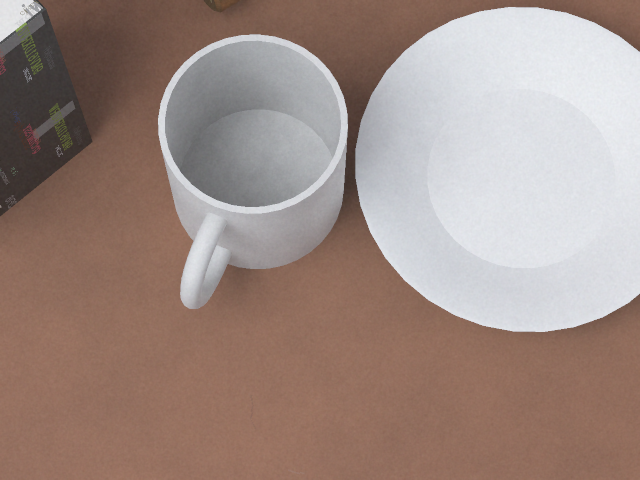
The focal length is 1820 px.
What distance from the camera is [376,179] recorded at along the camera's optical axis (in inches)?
34.33

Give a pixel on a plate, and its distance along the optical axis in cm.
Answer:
[509,168], 88.9 cm

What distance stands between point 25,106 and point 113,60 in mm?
116

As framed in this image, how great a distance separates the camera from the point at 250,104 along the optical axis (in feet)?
2.916

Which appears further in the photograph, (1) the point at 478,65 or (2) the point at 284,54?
(1) the point at 478,65

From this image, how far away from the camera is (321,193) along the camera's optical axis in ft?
2.635

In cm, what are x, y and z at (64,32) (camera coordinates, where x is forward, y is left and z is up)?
(91.1, 12.8, 10.4)

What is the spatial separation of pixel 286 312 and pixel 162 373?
6.6cm

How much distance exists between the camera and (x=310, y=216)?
2.698 ft

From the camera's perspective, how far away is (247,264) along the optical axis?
0.871 metres

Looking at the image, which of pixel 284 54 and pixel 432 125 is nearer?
pixel 284 54

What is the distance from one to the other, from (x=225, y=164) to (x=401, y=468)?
0.171 metres

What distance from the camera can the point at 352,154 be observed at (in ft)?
2.935

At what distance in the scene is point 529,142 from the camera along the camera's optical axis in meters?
0.893

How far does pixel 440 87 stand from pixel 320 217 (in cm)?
10.3

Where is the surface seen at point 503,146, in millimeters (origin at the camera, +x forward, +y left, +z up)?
(892, -90, 46)

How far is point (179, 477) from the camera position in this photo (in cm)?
85.1
